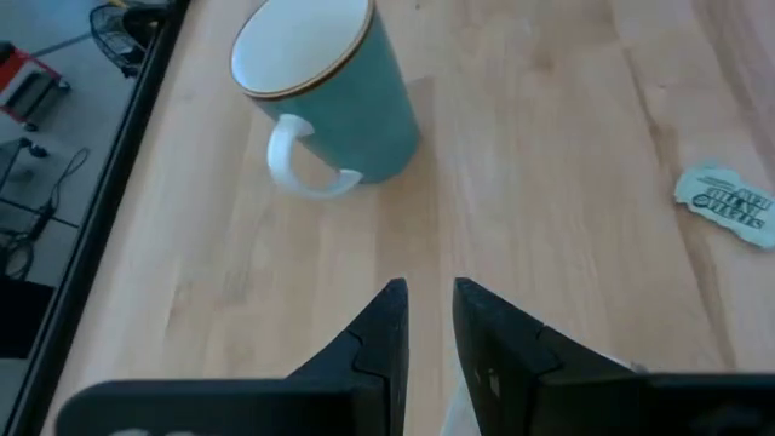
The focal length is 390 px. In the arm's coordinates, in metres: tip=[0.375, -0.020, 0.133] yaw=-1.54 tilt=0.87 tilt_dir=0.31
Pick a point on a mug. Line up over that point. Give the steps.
Mug: at (322, 90)
Spot straight below the gripper: (486, 360)
Offset right in the image: about -0.058 m
Offset up in the image: about 0.125 m
Image right, in the arm's axes = (cos(yaw), sin(yaw)) = (cos(-1.54), sin(-1.54)) = (0.031, -1.000)
Image up, in the arm's axes = (-sin(yaw), cos(yaw)) = (1.000, 0.031)
Move = offset right * image right + offset up * image up = -0.058 * (0.031, -1.000) + 0.125 * (1.000, 0.031) = (0.123, 0.062) m
Target = tip + move = (0.375, -0.020) + (0.123, 0.062) = (0.498, 0.042) m
Distance to move = sqrt(0.123^2 + 0.062^2) = 0.138 m
Already lined up (within 0.02 m)? 0.138 >= 0.02, so no
